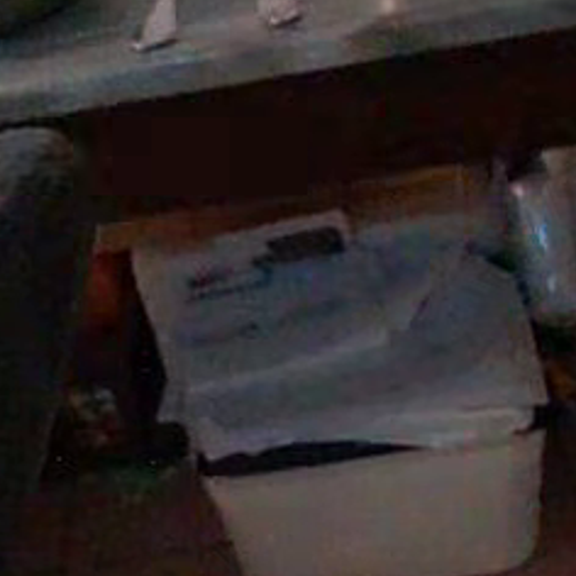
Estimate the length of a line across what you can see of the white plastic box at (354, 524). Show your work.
Actual span: about 29.2 cm
Endpoints: (231, 543), (538, 498)
Span in the image = sqrt((538 - 231)^2 + (543 - 498)^2) = 310 px
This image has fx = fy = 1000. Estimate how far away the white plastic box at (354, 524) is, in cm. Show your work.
Distance from the camera = focal length * actual span / span in the image = 1000 * 29.2 / 310 = 94.2 cm
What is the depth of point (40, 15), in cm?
45.9
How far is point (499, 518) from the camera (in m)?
0.936
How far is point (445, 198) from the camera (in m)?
1.010
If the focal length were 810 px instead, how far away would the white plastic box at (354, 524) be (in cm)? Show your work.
Distance from the camera = focal length * actual span / span in the image = 810 * 29.2 / 310 = 76.3 cm
